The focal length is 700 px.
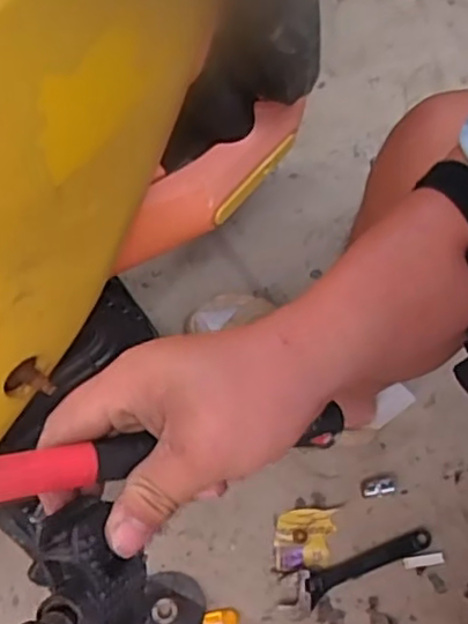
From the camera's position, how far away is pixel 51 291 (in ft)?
1.89

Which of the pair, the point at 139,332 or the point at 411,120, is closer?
the point at 411,120

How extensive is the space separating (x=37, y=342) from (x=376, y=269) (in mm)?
370

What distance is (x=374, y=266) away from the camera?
326 millimetres

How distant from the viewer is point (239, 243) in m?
1.07

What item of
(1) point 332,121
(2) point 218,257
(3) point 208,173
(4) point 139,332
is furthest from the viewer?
(1) point 332,121

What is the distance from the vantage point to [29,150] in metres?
0.45

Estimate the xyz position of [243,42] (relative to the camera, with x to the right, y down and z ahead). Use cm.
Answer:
(0.9, -22.2, 60.2)

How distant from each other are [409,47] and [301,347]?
1.19 m

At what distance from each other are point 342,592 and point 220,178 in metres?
0.49

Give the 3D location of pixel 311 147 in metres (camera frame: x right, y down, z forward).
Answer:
(0.131, -0.270, 1.180)

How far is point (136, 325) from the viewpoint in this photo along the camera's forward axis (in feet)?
2.71

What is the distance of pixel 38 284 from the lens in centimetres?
55.5

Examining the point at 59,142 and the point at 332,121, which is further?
the point at 332,121

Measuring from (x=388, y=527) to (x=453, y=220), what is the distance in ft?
2.00

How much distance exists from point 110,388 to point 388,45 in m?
1.21

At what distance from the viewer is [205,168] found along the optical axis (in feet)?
2.41

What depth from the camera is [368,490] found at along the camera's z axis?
857mm

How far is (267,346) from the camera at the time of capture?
12.25 inches

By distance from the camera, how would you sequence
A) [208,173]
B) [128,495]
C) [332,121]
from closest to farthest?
1. [128,495]
2. [208,173]
3. [332,121]

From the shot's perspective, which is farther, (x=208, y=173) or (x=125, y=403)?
(x=208, y=173)

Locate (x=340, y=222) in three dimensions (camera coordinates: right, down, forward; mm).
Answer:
(169, -139, 1107)

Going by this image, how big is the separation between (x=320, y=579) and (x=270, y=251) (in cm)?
48.8
